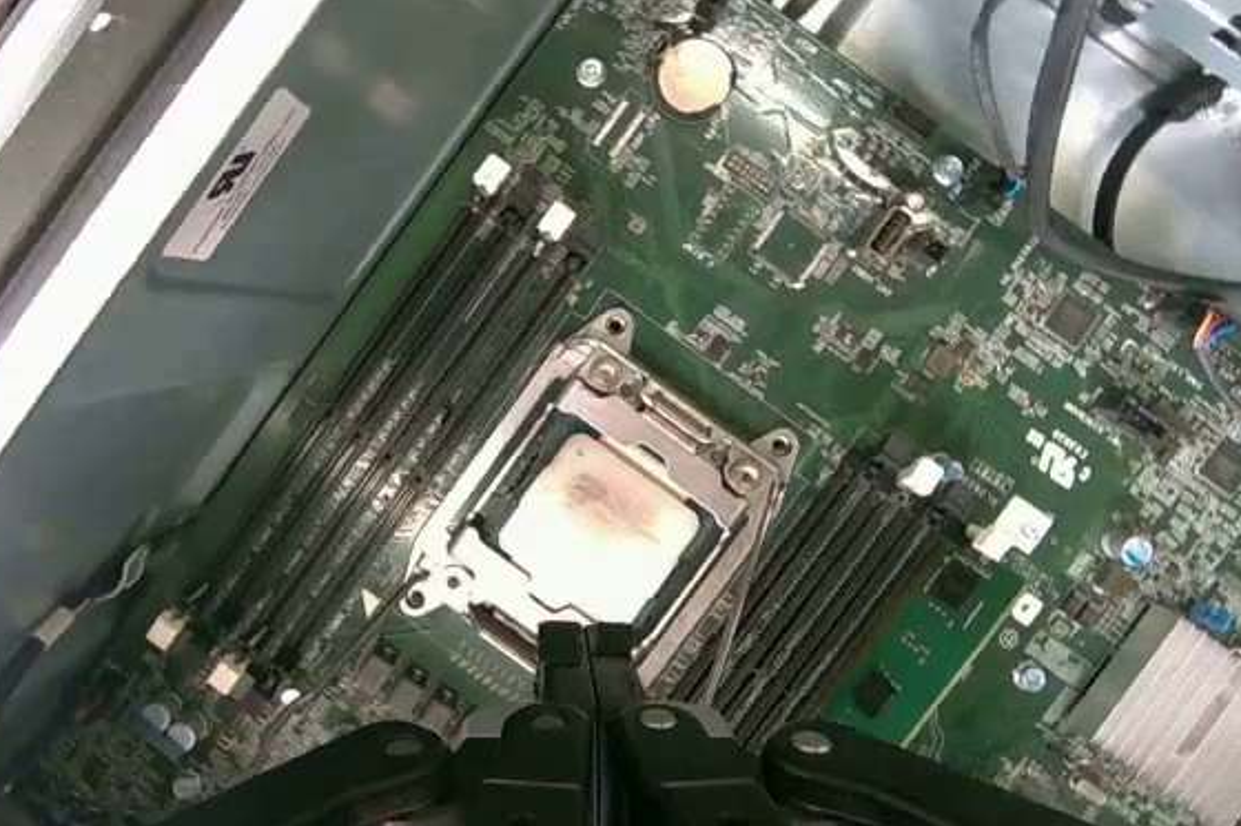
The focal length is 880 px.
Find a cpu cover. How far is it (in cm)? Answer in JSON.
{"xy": [652, 415], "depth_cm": 23.5}
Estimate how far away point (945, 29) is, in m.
0.252
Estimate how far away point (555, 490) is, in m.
0.234
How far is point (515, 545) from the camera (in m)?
0.234
